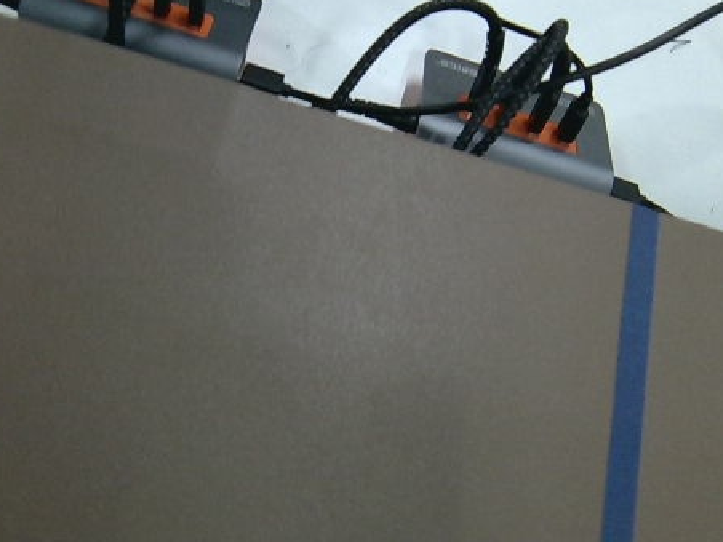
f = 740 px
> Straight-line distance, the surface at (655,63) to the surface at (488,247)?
257 millimeters
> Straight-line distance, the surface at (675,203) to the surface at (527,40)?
117 millimeters
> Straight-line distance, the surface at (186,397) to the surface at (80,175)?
71 millimeters
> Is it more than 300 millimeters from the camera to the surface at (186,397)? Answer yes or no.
No
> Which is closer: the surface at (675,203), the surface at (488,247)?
The surface at (488,247)
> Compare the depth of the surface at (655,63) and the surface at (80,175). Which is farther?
The surface at (655,63)
